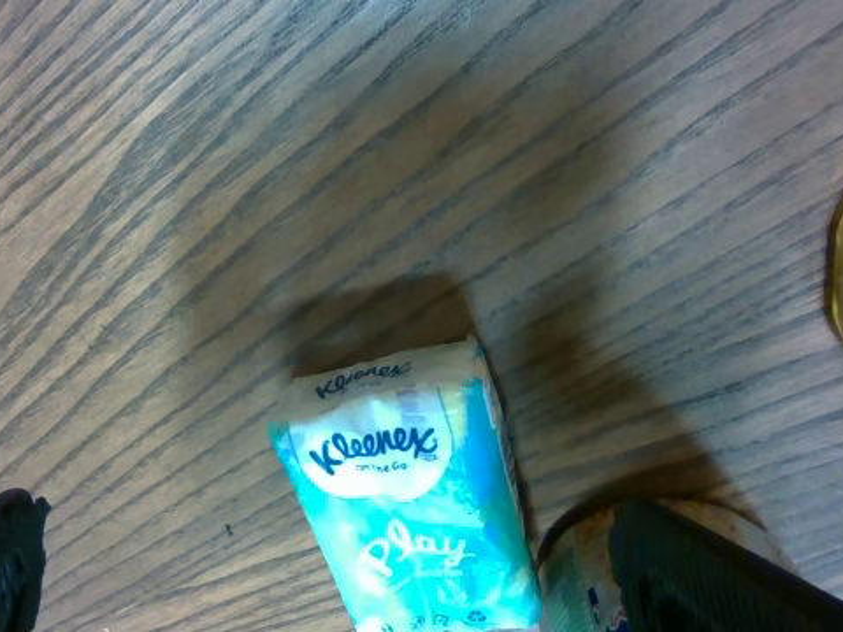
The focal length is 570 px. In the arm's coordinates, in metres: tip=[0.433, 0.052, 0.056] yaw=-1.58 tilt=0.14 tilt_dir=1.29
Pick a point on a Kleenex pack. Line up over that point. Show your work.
Kleenex pack: at (387, 436)
Going straight down, the gripper lands at: (362, 406)
Offset right in the picture ≈ 0.006 m
Offset up in the picture ≈ -0.006 m
Picture right, in the arm's axes = (cos(yaw), sin(yaw)) = (cos(-1.58), sin(-1.58)) = (-0.009, -1.000)
Picture up, in the arm's axes = (-sin(yaw), cos(yaw)) = (1.000, -0.009)
Move = offset right × picture right + offset up × picture up = 0.006 × (-0.009, -1.000) + (-0.006) × (1.000, -0.009) = (-0.006, -0.006) m
Target = tip + move = (0.433, 0.052) + (-0.006, -0.006) = (0.427, 0.046) m
Length of the move = √((-0.006)² + (-0.006)²) = 0.008 m
Lined up before the move (within 0.02 m)? 0.008 < 0.02, so yes
